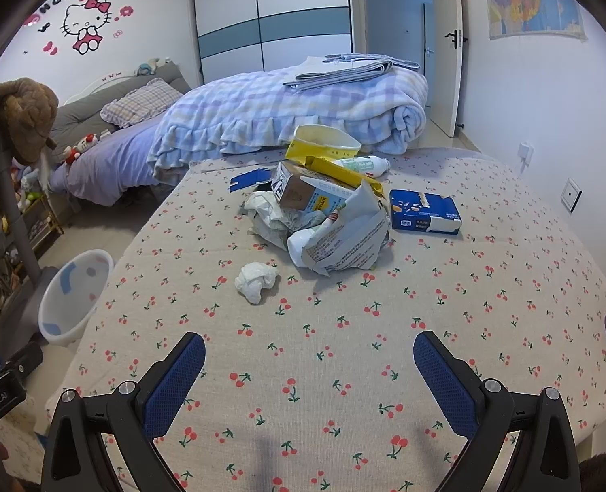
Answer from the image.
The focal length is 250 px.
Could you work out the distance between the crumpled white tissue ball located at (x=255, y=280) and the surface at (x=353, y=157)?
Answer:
0.268 metres
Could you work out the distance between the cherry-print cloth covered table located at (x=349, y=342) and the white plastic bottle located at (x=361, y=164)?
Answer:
0.284 metres
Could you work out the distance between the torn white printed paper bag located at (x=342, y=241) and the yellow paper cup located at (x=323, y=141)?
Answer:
0.253 metres
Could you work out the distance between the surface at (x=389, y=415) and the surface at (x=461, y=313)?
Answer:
0.119 metres
